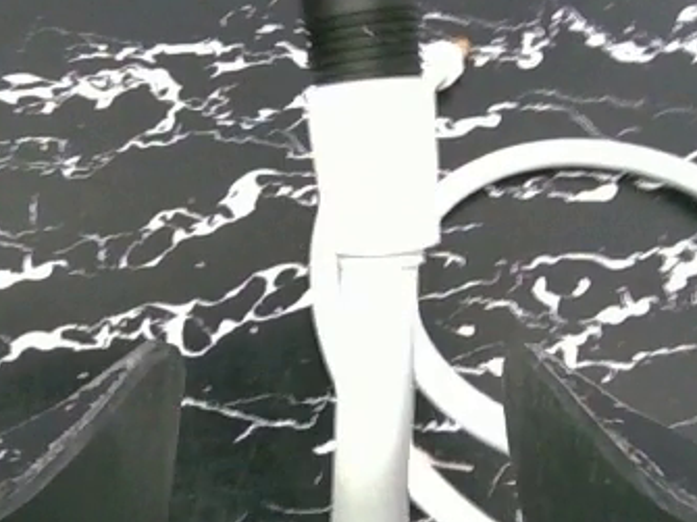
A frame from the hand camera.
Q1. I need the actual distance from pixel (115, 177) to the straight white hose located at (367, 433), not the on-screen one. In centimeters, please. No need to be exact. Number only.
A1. 27

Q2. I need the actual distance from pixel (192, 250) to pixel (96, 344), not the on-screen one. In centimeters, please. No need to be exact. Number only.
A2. 6

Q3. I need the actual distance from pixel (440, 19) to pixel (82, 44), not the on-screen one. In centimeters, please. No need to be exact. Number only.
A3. 21

